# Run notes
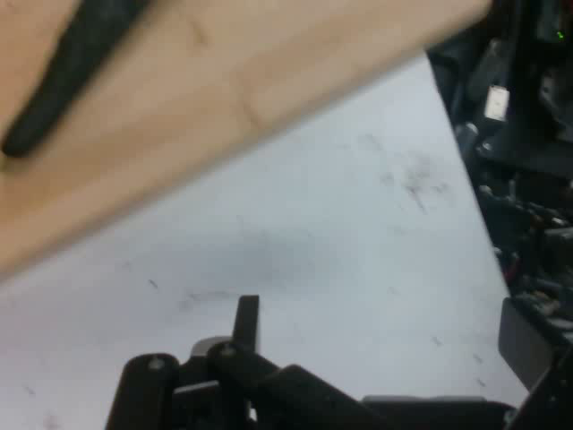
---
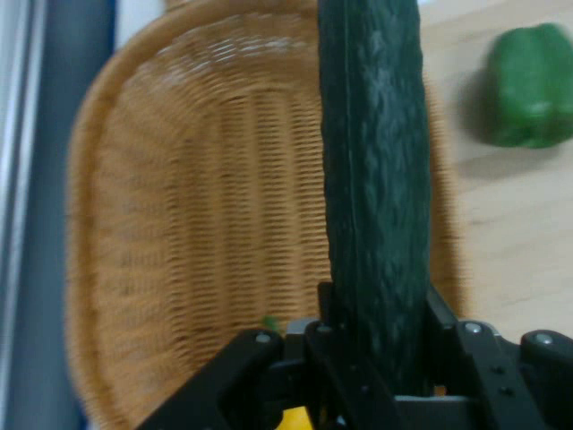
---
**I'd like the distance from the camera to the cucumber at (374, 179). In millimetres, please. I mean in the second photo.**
143 millimetres

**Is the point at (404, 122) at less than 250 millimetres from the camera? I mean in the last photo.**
yes

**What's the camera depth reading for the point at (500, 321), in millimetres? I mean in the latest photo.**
390 millimetres

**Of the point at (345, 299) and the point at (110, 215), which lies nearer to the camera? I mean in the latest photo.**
the point at (345, 299)

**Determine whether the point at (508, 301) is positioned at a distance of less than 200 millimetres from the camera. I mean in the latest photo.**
no

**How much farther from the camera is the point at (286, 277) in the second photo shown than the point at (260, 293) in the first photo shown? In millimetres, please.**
79 millimetres

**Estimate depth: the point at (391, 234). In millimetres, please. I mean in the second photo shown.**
144 millimetres

